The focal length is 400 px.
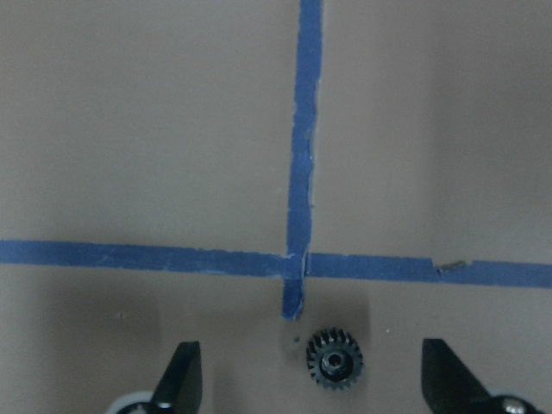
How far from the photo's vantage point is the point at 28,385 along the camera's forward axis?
0.530 ft

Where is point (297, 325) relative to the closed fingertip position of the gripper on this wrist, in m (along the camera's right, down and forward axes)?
(-0.005, -0.011, 0.000)

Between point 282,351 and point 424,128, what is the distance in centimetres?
10.4

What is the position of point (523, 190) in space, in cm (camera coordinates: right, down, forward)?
(9.6, -0.6, 15.7)

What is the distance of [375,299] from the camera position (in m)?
0.159

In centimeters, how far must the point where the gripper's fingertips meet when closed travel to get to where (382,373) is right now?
3.1

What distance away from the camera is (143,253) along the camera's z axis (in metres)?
0.158

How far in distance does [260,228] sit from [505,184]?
0.098 meters

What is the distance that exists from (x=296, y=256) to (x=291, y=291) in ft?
0.046

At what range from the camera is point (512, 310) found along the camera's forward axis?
160 millimetres

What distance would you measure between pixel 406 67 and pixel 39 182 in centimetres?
14.9

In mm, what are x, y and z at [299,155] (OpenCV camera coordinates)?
(8, -20, 155)

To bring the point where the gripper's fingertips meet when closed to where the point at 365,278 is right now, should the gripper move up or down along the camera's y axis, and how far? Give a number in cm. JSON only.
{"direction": "up", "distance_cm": 3.0}

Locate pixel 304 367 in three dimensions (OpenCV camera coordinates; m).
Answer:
(0.010, 0.065, 0.161)

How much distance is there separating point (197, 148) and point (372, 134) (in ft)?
0.224

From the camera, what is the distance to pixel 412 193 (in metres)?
0.156

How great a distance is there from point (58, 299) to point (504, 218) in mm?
180

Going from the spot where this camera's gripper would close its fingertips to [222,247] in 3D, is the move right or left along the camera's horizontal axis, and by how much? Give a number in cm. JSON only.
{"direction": "left", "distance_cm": 3.5}

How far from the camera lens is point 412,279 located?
15.9 centimetres

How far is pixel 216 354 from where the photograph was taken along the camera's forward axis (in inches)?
6.33

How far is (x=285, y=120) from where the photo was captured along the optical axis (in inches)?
6.07

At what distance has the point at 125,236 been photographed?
0.157 meters
